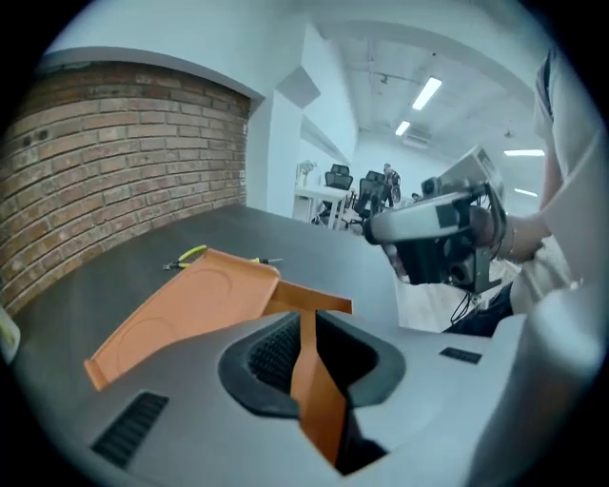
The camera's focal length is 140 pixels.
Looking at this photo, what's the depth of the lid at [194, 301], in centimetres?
approximately 14.5 cm
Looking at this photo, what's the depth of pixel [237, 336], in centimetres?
approximately 6.6 cm
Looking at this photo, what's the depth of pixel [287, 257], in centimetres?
approximately 38.1 cm
